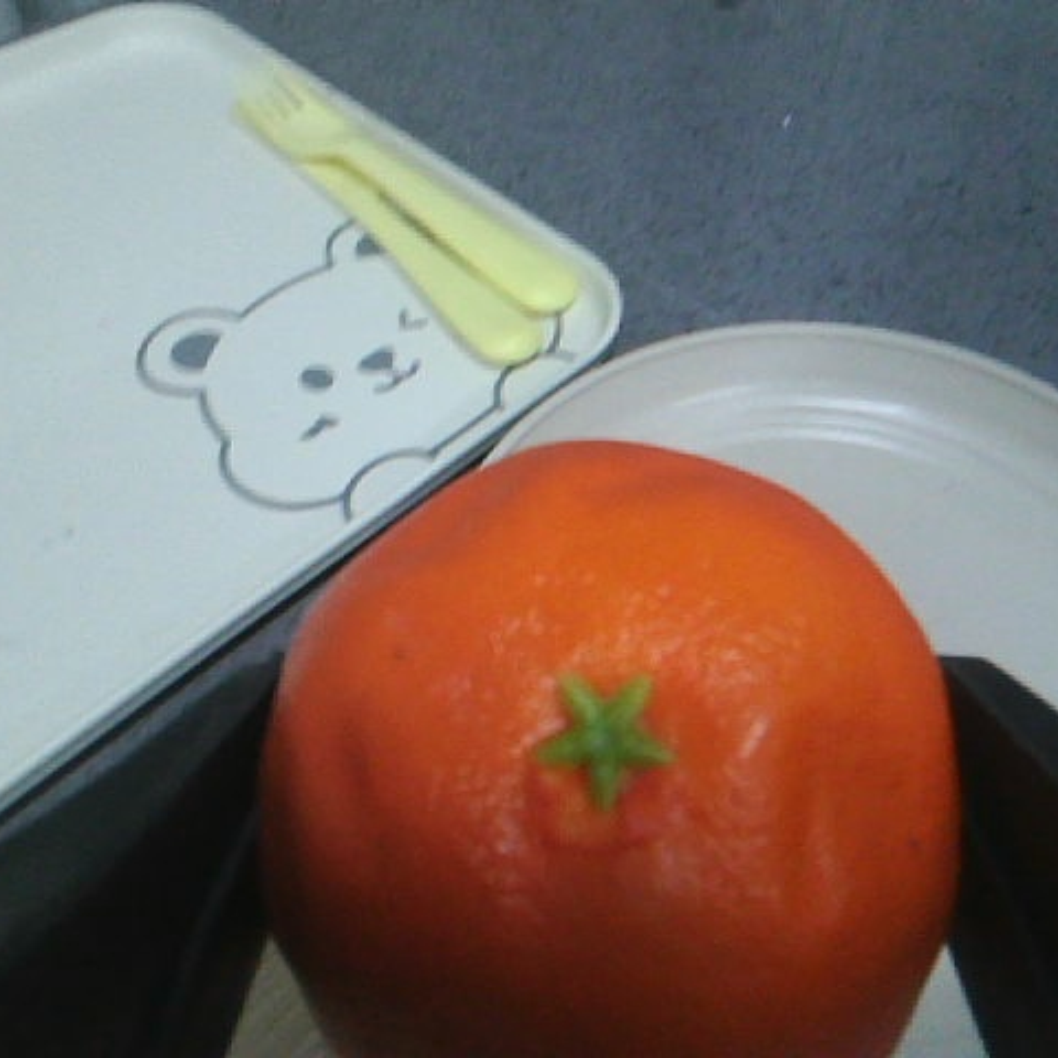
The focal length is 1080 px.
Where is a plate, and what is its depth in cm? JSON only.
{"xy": [1045, 549], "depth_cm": 28.4}
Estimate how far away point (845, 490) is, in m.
0.29
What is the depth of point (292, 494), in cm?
27.5
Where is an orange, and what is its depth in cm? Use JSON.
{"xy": [611, 776], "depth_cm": 8.0}
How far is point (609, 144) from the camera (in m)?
0.40
